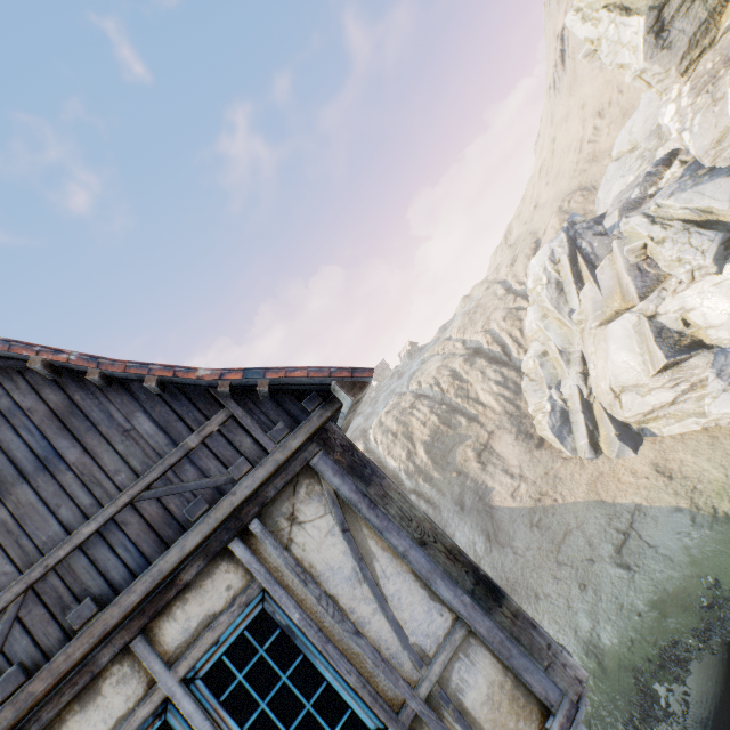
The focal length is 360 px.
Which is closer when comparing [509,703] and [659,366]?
[509,703]

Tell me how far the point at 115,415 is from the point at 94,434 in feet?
0.66

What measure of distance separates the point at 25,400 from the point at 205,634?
236cm

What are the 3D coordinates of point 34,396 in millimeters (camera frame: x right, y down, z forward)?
(-2728, 259, 3016)

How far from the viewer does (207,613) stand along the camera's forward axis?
2770 millimetres

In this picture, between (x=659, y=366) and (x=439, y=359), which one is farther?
(x=439, y=359)

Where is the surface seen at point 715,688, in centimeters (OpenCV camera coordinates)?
(1047, 965, 1089)

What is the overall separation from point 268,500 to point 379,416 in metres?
45.9

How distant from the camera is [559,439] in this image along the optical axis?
966 inches

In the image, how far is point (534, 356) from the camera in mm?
31266

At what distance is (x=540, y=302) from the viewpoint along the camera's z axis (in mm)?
29531

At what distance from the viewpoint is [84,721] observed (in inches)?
96.1

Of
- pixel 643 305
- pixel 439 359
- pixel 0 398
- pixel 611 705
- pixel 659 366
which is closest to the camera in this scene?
pixel 0 398

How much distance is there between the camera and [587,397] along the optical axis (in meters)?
23.9

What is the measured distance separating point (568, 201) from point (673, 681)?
44.0 m

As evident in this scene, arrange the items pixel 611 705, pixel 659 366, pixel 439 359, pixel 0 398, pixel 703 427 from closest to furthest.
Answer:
pixel 0 398 → pixel 611 705 → pixel 703 427 → pixel 659 366 → pixel 439 359

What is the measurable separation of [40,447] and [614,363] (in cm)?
2586

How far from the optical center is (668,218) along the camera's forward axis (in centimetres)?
1917

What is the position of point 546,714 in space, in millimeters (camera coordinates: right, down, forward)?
(1423, 2735, 2855)

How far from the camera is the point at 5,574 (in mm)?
2545

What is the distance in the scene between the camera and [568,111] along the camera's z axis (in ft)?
178

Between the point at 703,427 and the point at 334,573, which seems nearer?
the point at 334,573

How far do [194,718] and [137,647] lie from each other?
617 millimetres
